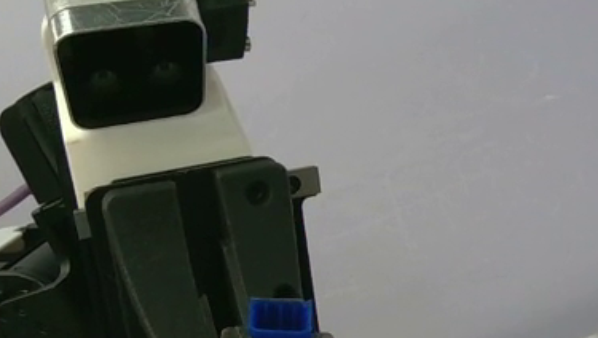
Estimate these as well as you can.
The surface at 479,204 lies at roughly thirty-one inches from the camera.
Straight-line distance, the surface at 211,110 to the surface at 589,43: twenty-six inches.
Compared with the surface at 211,110, the surface at 589,43 is farther from the lens by twenty-two inches.
Straight-line distance, the surface at 190,123 to the surface at 479,204: twenty-five inches.
The distance from the camera to the surface at 399,246 is thirty-one inches.
The distance between the lens and the surface at 190,123 is nine inches.
The surface at 409,80 sits thirty inches from the camera.
The distance from the camera to the surface at 45,326 is thirteen inches.
